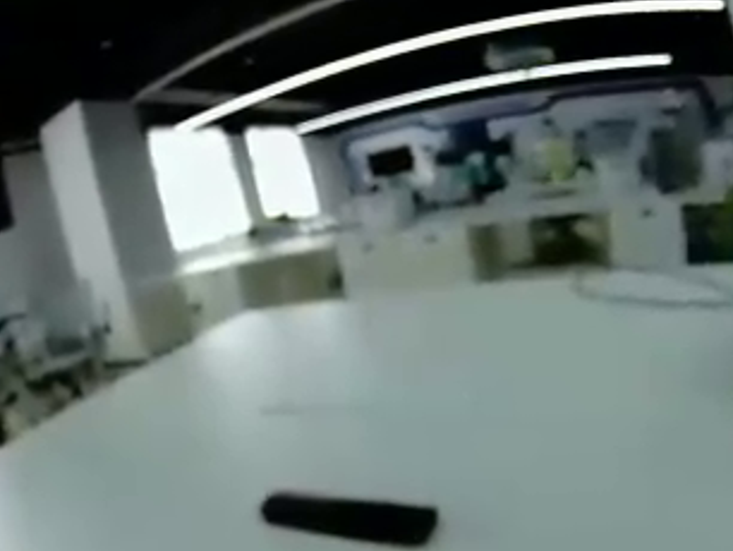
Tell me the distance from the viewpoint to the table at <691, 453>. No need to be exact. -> Looks like 1 foot.
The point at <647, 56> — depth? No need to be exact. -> Around 13 feet.
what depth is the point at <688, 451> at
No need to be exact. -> The depth is 1 foot.
